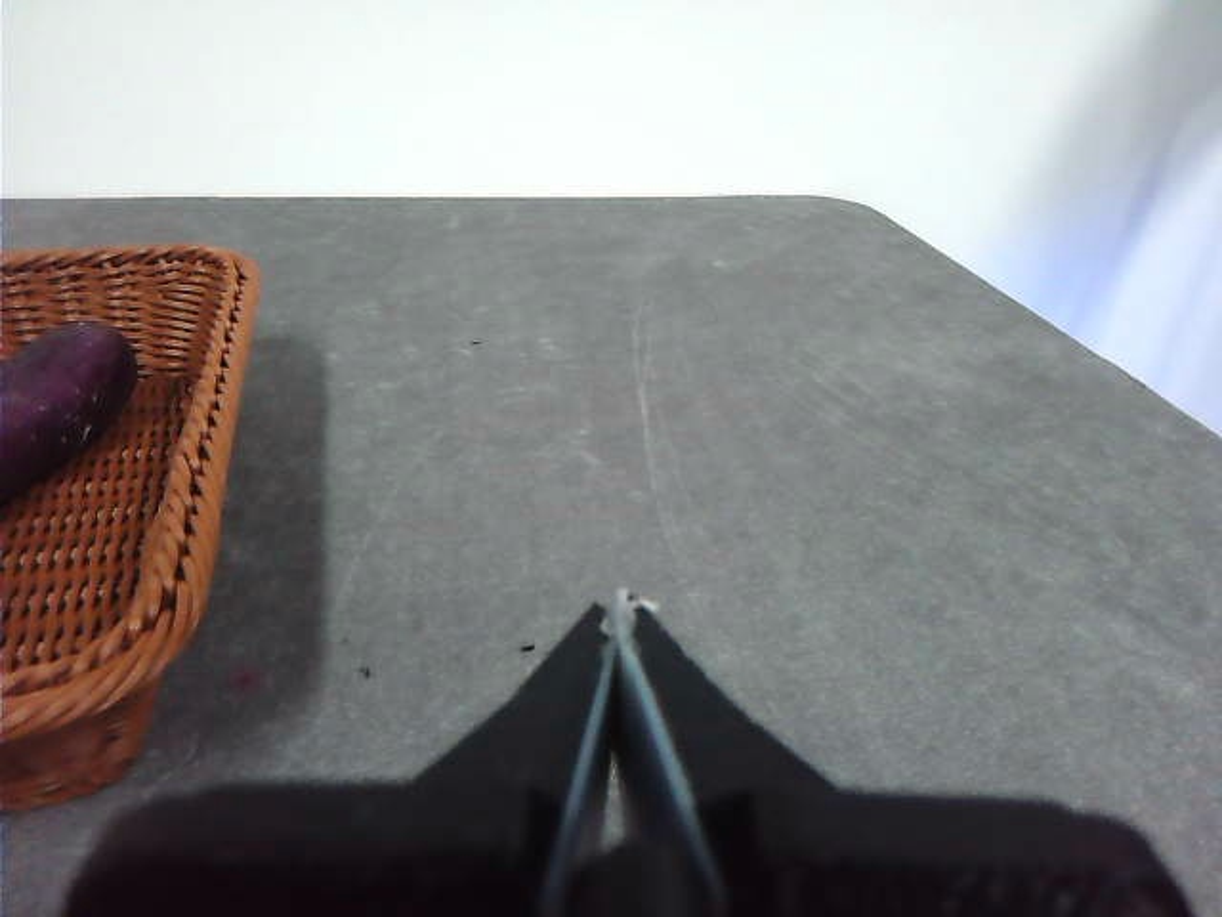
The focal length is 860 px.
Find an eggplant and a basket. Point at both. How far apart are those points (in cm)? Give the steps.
Eggplant: at (65, 386), depth ≈ 33.4 cm
Basket: at (107, 545), depth ≈ 31.0 cm
Gap in the image plane ≈ 6.6 cm
Depth gap = 33.4 - 31.0 = 2.4 cm
Straight-line distance = sqrt(gap in the image plane^2 + depth gap^2) = sqrt(6.6^2 + 2.4^2) = 7.0 cm
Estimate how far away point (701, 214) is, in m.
0.753
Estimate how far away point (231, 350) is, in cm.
33.7
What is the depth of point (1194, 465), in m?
0.438
